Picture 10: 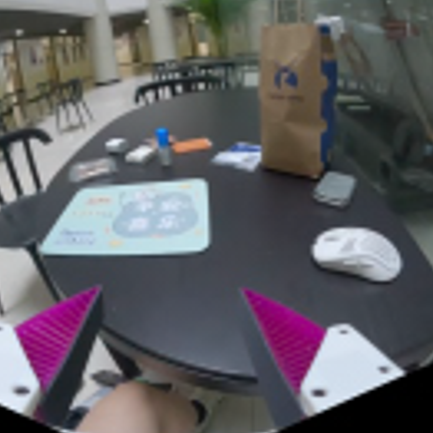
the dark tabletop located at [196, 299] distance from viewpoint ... 317 mm
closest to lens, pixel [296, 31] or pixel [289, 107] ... pixel [296, 31]
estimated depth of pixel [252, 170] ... 589 mm
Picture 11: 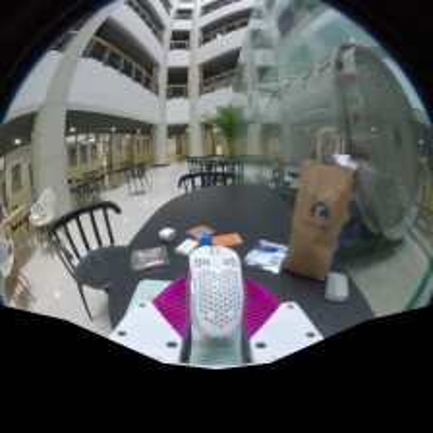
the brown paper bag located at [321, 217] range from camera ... 311 mm
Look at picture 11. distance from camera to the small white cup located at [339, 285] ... 313 mm
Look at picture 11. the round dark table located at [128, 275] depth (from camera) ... 400 mm
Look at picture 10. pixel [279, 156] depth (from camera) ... 552 mm
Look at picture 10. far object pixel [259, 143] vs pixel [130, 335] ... pixel [259, 143]
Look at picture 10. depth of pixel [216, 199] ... 498 mm
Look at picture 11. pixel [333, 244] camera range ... 321 mm
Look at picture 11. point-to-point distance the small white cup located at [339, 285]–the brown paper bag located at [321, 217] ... 191 mm
